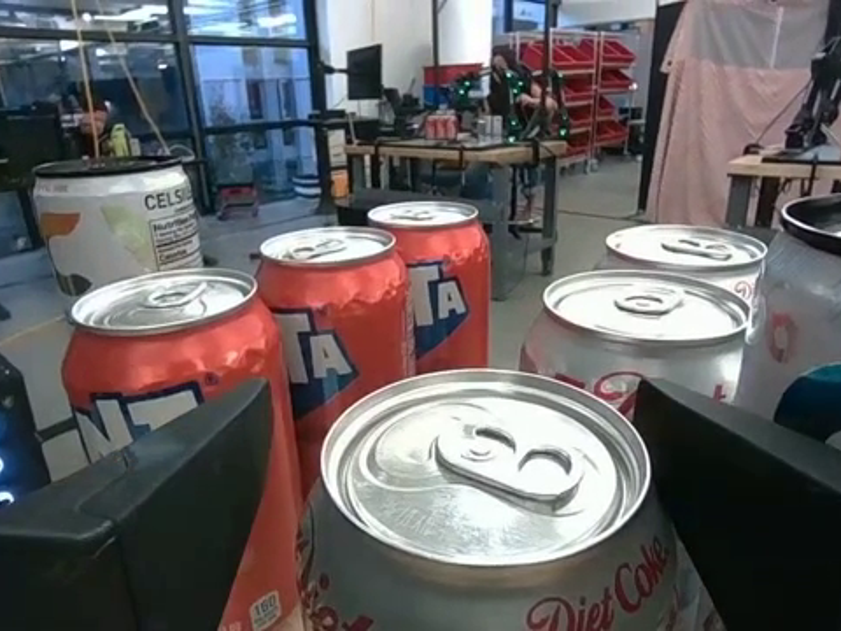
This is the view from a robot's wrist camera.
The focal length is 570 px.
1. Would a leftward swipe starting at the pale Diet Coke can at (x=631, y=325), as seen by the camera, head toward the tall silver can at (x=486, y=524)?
yes
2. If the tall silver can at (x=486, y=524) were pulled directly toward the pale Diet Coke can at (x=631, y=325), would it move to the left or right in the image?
right
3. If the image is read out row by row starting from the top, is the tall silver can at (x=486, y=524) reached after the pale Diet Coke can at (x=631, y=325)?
yes
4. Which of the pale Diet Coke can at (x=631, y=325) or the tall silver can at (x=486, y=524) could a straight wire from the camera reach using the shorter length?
the tall silver can
